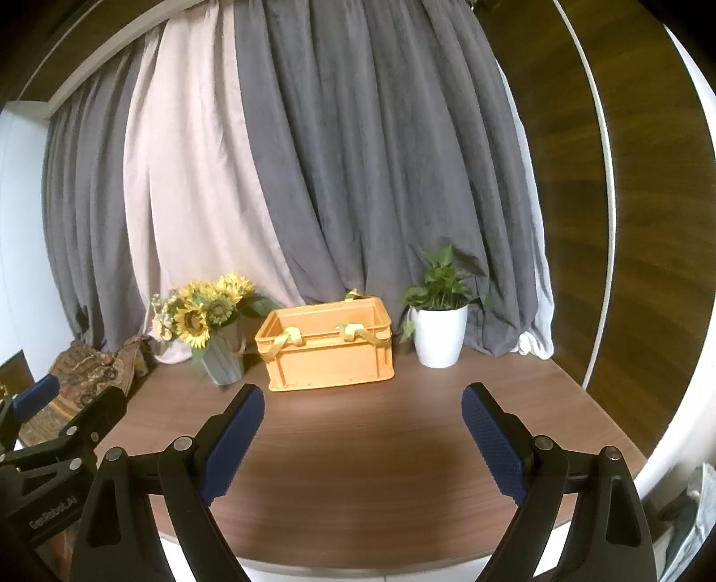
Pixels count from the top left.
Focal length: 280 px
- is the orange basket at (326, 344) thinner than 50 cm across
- yes
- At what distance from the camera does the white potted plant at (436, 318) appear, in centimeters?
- Looks like 57.2 cm.
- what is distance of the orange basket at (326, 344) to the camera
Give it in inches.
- About 22.1 in.
